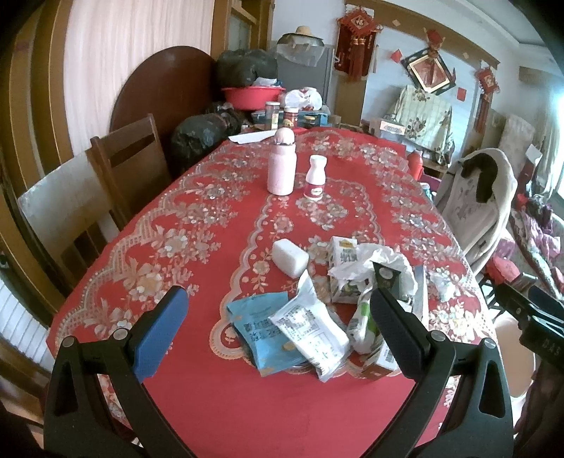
Using a heat-style depth colormap where near is light and far is dark, would the pink flask located at (x=281, y=163) or the white wrapper located at (x=310, y=334) be the lighter patch? Pick the white wrapper located at (x=310, y=334) or the pink flask located at (x=281, y=163).
A: the white wrapper B: the pink flask
=> A
Relative to the white bottle located at (x=315, y=178), does the white wrapper located at (x=310, y=334) belong to the foreground or the background of the shot?
A: the background B: the foreground
=> B
In a top-to-bottom list of what's in the photo, would the blue snack packet located at (x=259, y=325) be placed after the white bottle located at (x=315, y=178)?
A: no B: yes
=> B
Which would a lidar pulse from the camera bounce back from later: the white foam block located at (x=289, y=257) or the pink flask located at (x=281, y=163)?
A: the pink flask B: the white foam block
=> A
If the robot must leave behind whichever item appears nearer the bottom of the photo, which of the white bottle located at (x=315, y=178) or the blue snack packet located at (x=259, y=325) does it take?
A: the white bottle B: the blue snack packet
=> A
